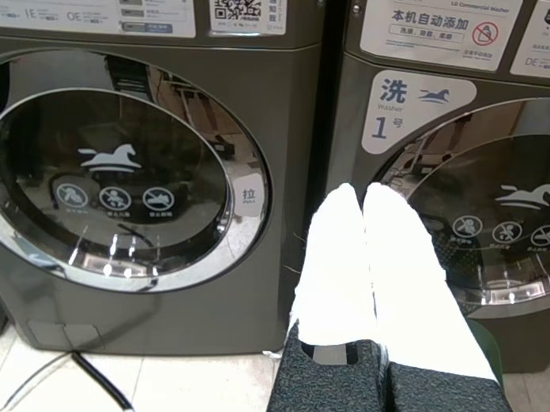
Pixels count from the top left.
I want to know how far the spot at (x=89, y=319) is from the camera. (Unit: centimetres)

120.1 cm

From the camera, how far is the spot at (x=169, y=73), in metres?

0.748 m

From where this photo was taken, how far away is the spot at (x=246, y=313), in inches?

46.8 in

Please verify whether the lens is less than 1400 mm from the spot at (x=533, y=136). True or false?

True

